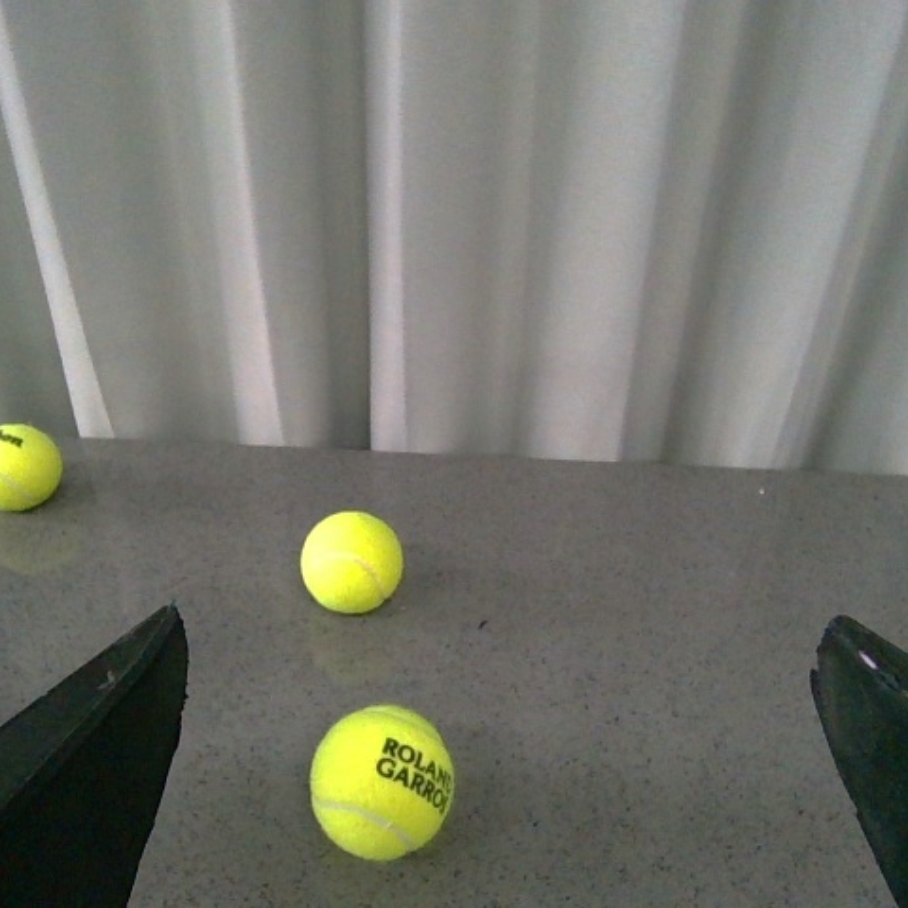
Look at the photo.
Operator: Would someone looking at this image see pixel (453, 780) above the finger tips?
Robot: no
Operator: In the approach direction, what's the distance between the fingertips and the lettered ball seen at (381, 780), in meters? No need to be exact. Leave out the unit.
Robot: 0.13
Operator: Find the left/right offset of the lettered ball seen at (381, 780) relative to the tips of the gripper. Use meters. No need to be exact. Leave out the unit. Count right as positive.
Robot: -0.03
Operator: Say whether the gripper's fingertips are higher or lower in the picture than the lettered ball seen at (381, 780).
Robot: higher
